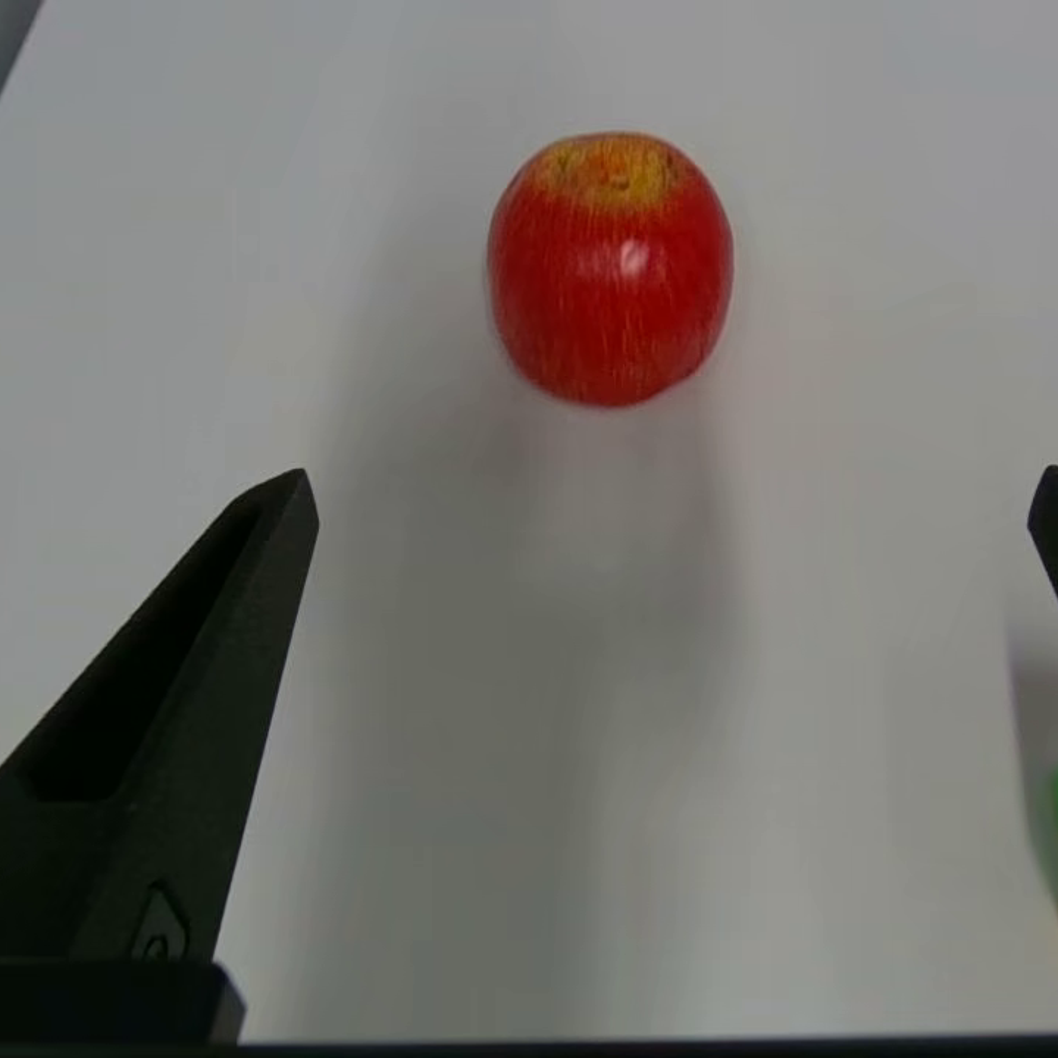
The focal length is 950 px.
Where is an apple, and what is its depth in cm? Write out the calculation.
Position in the image: (610, 232)
Edge pixels: (609, 132), (609, 406)
Size in the image = 406 - 132 = 274 px
True size: about 8.1 cm
Distance = focal length * true size / size in the image = 950 * 8.1 / 274 = 28.1 cm
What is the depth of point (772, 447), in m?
0.319
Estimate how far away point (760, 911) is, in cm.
25.2
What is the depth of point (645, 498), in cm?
30.8
